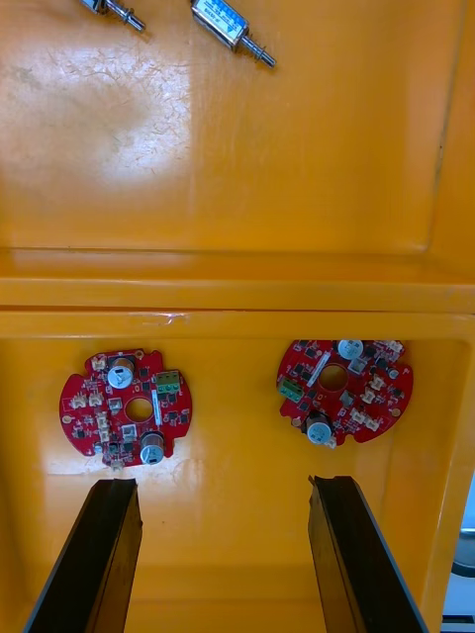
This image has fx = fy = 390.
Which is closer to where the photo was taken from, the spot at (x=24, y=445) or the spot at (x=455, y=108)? spot at (x=455, y=108)
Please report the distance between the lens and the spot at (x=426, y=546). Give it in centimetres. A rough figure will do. 25
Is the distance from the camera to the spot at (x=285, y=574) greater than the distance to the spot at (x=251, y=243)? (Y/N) Y
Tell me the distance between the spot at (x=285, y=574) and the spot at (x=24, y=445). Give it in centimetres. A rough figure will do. 24
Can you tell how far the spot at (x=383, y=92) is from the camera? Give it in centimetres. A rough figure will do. 23
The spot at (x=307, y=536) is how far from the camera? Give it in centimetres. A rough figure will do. 32
